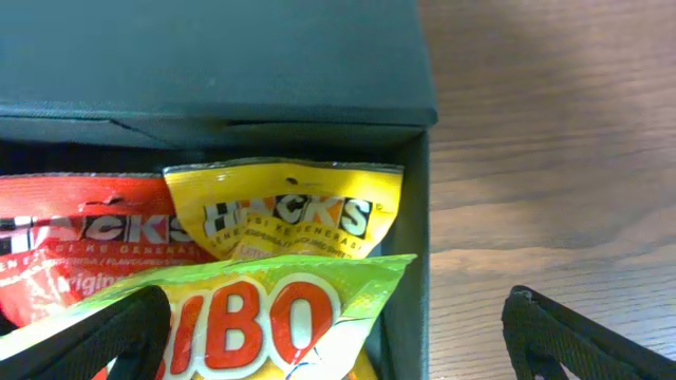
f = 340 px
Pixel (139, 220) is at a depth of one hundred sixty-nine millimetres.
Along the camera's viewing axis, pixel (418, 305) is one hundred thirty-nine millimetres out.
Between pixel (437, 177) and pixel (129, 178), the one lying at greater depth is pixel (437, 177).
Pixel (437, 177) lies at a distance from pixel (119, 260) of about one hundred seventy-six millimetres.
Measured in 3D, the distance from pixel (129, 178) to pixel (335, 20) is one hundred twenty-two millimetres.
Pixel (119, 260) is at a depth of one hundred fifty-six millimetres.
